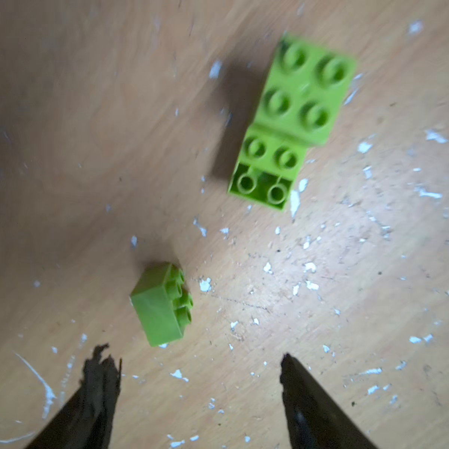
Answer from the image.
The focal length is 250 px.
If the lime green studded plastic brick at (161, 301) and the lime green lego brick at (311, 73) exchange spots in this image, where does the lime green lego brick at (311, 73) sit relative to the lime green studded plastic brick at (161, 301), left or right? left
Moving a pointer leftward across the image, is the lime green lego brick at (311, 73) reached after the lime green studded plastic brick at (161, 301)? no
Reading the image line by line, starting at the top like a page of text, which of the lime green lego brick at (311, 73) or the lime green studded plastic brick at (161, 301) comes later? the lime green studded plastic brick
